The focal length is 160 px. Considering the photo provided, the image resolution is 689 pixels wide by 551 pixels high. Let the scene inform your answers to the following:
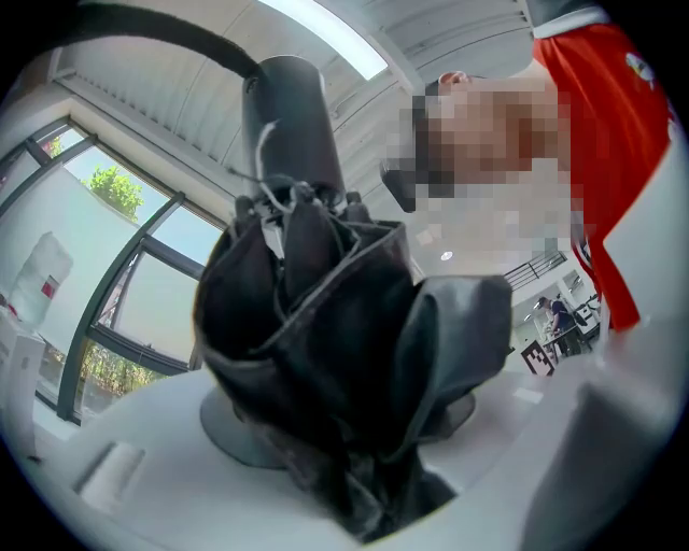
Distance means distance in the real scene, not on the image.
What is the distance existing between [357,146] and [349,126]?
221 millimetres

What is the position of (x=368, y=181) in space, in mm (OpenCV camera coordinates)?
(291, -1056, 1698)

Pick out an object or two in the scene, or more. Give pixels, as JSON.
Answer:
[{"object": "umbrella", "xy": [324, 356]}]

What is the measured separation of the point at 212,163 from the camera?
1.229 m

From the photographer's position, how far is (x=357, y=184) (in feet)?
5.644

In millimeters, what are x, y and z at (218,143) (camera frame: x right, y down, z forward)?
(-1277, -1329, 1137)

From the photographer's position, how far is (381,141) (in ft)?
4.426

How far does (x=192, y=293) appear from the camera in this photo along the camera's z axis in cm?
111.5

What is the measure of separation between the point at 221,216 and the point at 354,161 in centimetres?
157.1

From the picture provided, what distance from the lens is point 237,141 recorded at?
3.847 ft

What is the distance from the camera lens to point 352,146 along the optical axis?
4.506 ft

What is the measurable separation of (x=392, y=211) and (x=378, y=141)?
909 mm

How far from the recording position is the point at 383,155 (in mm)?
1469

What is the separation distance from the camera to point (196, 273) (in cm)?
112.3
